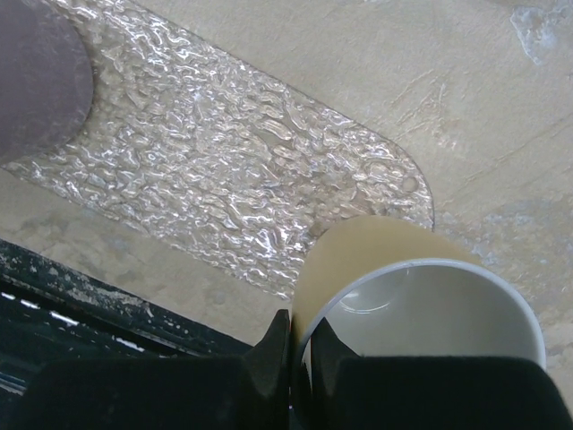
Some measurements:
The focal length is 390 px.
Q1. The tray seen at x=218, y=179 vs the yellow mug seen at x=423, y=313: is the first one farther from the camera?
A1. Yes

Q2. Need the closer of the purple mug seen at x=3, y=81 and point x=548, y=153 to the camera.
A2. The purple mug seen at x=3, y=81

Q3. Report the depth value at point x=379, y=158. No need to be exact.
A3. 9 inches

